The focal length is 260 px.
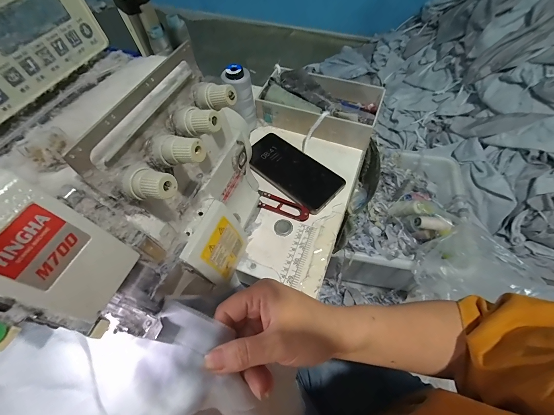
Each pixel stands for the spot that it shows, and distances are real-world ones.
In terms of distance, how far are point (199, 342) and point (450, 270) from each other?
0.824m

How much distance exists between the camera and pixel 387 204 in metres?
0.946

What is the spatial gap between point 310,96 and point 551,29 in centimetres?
157.4

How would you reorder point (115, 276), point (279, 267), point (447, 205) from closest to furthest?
1. point (115, 276)
2. point (279, 267)
3. point (447, 205)

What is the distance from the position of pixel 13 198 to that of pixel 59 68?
5.61 inches

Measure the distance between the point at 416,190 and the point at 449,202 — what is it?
0.439 feet

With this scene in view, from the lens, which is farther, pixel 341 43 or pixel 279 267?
pixel 341 43

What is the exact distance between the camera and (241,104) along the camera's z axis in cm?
43.2

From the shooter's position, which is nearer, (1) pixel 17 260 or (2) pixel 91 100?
(1) pixel 17 260

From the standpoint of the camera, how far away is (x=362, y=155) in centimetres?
45.4

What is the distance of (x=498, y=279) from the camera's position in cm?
74.3

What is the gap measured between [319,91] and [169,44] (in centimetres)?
29.5

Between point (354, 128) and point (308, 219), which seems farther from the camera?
point (354, 128)

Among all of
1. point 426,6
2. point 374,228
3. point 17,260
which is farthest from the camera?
point 426,6

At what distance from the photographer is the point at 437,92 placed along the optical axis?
1.600 metres

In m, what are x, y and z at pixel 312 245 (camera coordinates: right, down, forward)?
(0.049, 0.052, 0.361)

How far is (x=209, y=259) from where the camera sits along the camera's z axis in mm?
263

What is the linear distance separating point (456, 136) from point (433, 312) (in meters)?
1.496

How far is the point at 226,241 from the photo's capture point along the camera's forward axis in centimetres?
28.4

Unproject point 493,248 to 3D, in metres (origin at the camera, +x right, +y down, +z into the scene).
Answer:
(0.615, 0.116, 0.740)

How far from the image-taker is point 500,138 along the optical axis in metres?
1.291

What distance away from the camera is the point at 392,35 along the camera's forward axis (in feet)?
6.857

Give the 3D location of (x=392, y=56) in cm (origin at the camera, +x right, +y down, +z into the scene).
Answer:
(83.2, -109.0, 187.9)
